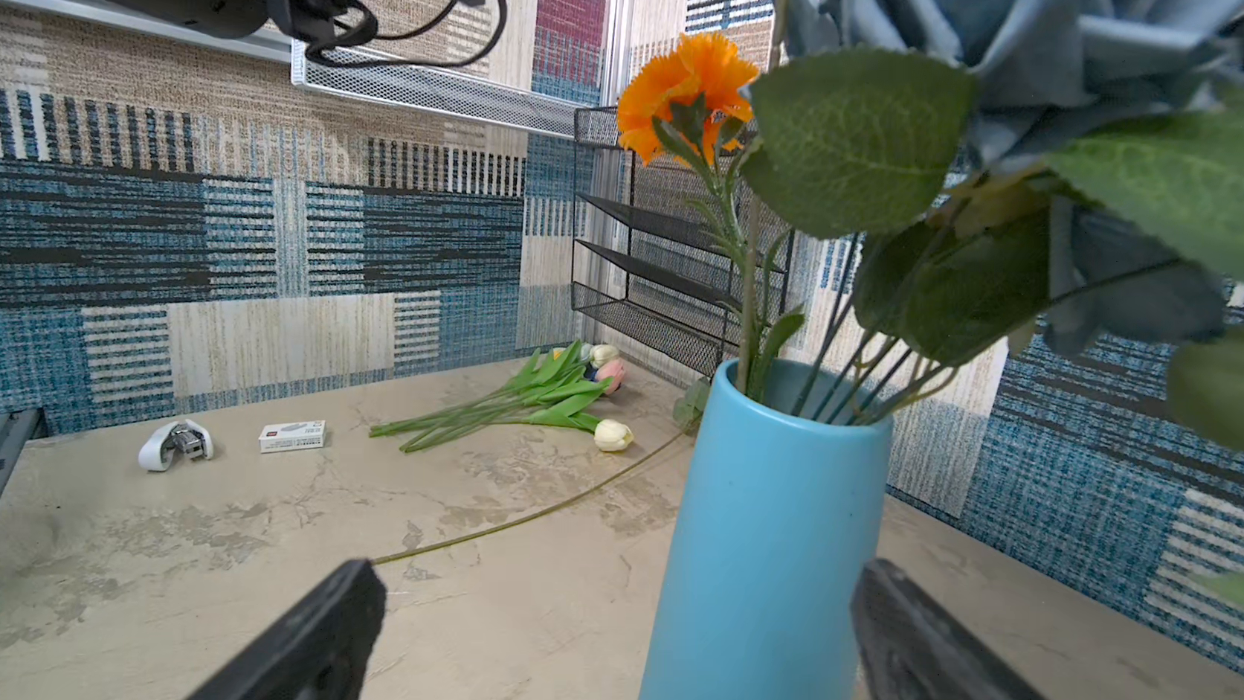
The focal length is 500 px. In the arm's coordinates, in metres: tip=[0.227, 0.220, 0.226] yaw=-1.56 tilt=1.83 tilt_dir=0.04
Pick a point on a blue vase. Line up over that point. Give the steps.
Blue vase: at (746, 687)
Where the gripper would land: below the picture
Gap right in the picture ≈ 0.066 m
Gap up in the picture ≈ 0.085 m
Picture right, in the arm's axes = (cos(yaw), sin(yaw)) = (cos(-1.56), sin(-1.56)) = (0.011, -1.000)
Picture up, in the arm's axes = (-sin(yaw), cos(yaw)) = (1.000, 0.011)
Move = gap right × picture right + gap up × picture up = 0.066 × (0.011, -1.000) + 0.085 × (1.000, 0.011) = (0.086, -0.065) m
Target = tip + move = (0.227, 0.220) + (0.086, -0.065) = (0.313, 0.155) m
Distance to move = √(0.086² + (-0.065)²) = 0.108 m
Lined up already (within 0.02 m)? 0.108 ≥ 0.02, so no
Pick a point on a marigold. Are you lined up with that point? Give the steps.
Marigold: at (702, 67)
Where the gripper would land: below the picture
Gap right in the picture ≈ 0.033 m
Gap up in the picture ≈ 0.196 m
Picture right, in the arm's axes = (cos(yaw), sin(yaw)) = (cos(-1.56), sin(-1.56)) = (0.011, -1.000)
Picture up, in the arm's axes = (-sin(yaw), cos(yaw)) = (1.000, 0.011)
Move = gap right × picture right + gap up × picture up = 0.033 × (0.011, -1.000) + 0.196 × (1.000, 0.011) = (0.196, -0.031) m
Target = tip + move = (0.227, 0.220) + (0.196, -0.031) = (0.423, 0.189) m
Distance to move = √(0.196² + (-0.031)²) = 0.198 m
Lined up (within 0.02 m)? 0.198 ≥ 0.02, so no
